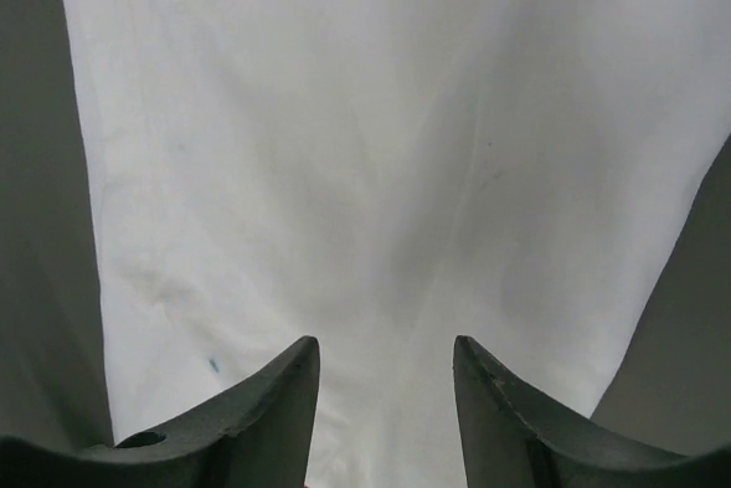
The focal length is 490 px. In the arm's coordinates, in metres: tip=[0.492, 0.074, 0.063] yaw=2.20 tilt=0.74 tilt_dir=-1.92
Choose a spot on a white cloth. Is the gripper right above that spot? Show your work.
White cloth: pixel (385, 167)
Where the gripper would land: (435, 303)
Error right in the picture: about -0.020 m
Error up in the picture: about 0.051 m
Picture right, in the arm's axes = (cos(yaw), sin(yaw)) = (cos(2.20), sin(2.20)) = (-0.589, 0.808)
Picture up, in the arm's axes = (-sin(yaw), cos(yaw)) = (-0.808, -0.589)
Move = error right * picture right + error up * picture up = -0.020 * (-0.589, 0.808) + 0.051 * (-0.808, -0.589) = (-0.029, -0.046) m
Target = tip + move = (0.492, 0.074) + (-0.029, -0.046) = (0.463, 0.028) m
Length of the move = sqrt((-0.029)^2 + (-0.046)^2) = 0.054 m
Lined up (within 0.02 m)? 0.054 >= 0.02, so no
